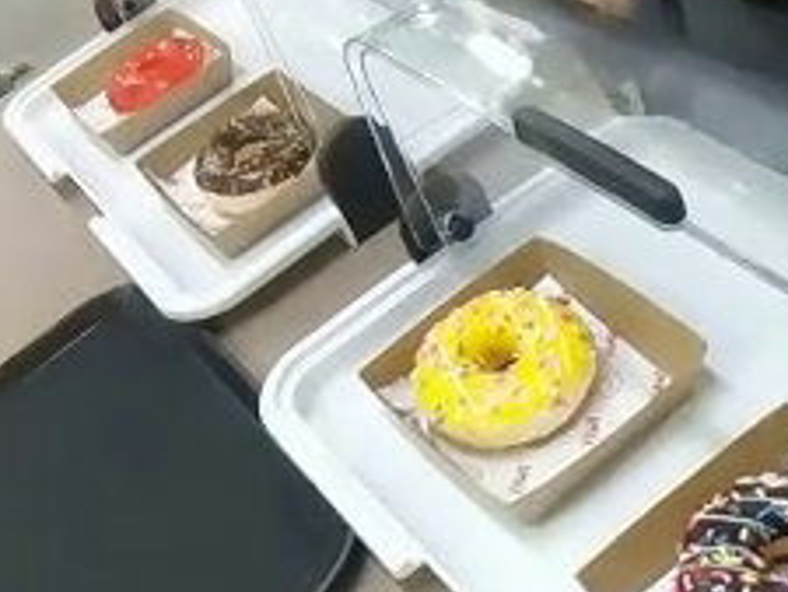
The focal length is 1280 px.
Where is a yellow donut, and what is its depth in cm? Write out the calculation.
Position in the image: (509, 366)
Edge pixels: (420, 412), (586, 329)
Span in the image = √((586 - 420)² + (412 - 329)²) = 186 px
Physical span ≈ 8.7 cm
Depth = focal length · physical span / span in the image = 1280 · 8.7 / 186 = 59.9 cm
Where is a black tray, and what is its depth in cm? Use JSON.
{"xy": [96, 541], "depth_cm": 66.9}
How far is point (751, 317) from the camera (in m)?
0.596
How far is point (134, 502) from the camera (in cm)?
68.1
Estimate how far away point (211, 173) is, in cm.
81.9
